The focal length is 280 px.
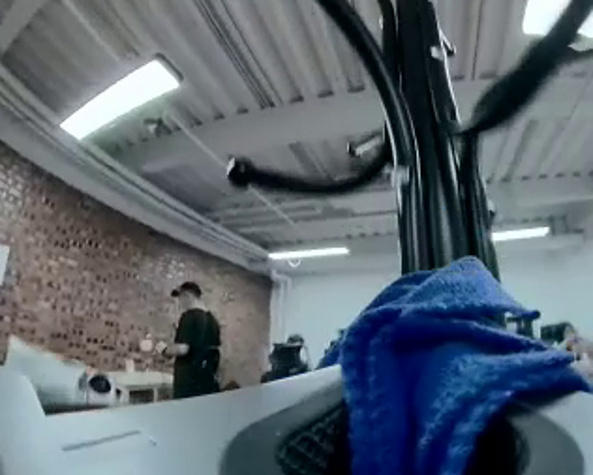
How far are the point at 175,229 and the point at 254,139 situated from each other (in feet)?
6.297

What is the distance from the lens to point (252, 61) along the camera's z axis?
1.941 meters

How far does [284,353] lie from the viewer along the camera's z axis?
221.7 cm

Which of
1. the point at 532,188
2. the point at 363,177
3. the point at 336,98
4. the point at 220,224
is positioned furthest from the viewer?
the point at 220,224

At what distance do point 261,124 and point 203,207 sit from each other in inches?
82.44

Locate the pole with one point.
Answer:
(432, 139)

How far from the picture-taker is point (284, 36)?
1706mm

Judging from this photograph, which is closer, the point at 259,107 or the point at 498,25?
the point at 498,25

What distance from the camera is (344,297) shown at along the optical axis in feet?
15.862

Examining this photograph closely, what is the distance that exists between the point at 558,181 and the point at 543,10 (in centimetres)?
310.1

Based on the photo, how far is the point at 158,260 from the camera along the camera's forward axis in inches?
141.06

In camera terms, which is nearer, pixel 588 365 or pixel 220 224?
pixel 588 365

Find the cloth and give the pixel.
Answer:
(428,374)

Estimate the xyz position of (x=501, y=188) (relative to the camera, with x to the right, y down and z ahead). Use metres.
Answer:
(2.540, -0.622, 2.876)

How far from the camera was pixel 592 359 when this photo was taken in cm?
141.5

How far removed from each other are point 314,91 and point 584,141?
2903 millimetres

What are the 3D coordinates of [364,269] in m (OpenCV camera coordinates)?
(1.130, 0.554, 4.738)

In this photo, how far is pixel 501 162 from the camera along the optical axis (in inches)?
99.23

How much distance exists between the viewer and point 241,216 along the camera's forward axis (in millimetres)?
3974
